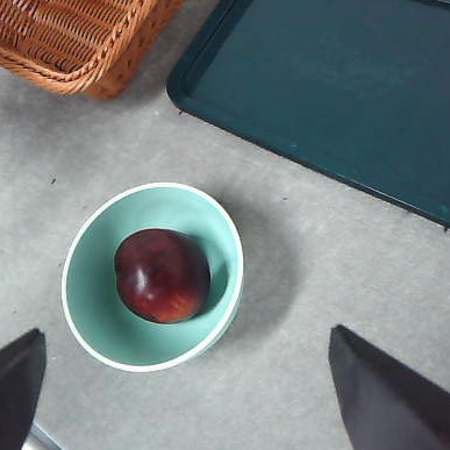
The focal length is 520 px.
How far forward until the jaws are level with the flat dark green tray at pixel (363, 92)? 281 millimeters
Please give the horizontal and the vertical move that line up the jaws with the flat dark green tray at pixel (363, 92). Right by 126 millimeters, up by 20 millimeters
